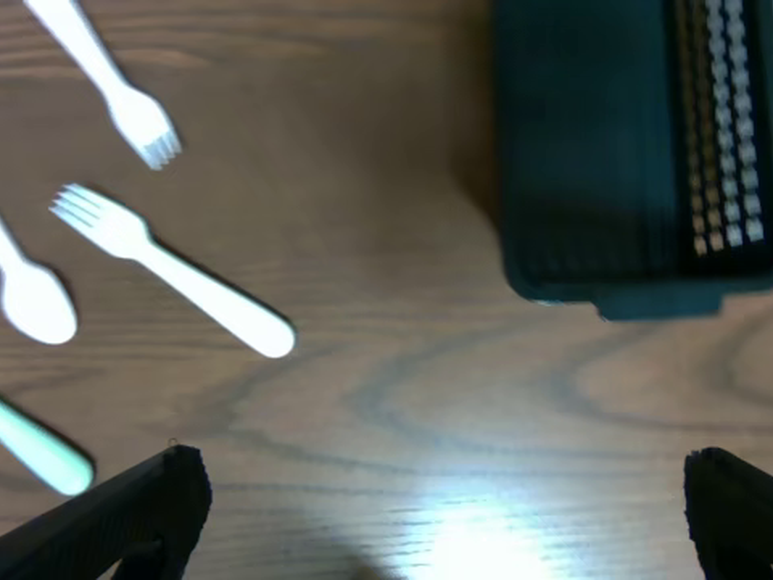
Prompt: L/R offset to the black container near (x=644, y=163) from the tips, in cm?
Response: 12.2 to the right

Prompt: L/R offset to the fork near (x=169, y=266) from the tips, in cm?
Response: 16.0 to the left

